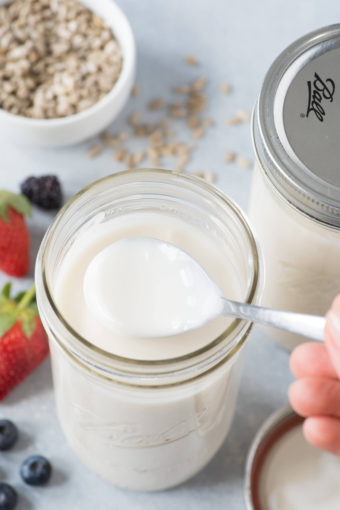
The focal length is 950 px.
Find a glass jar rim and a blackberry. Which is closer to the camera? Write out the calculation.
Glass jar rim: at (167, 362), depth ≈ 32.4 cm
Blackberry: at (43, 191), depth ≈ 49.2 cm
Compare the depths: 32.4 < 49.2
Closer: glass jar rim
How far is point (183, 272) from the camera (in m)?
0.362
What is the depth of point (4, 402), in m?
0.470
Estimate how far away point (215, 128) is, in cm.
53.1
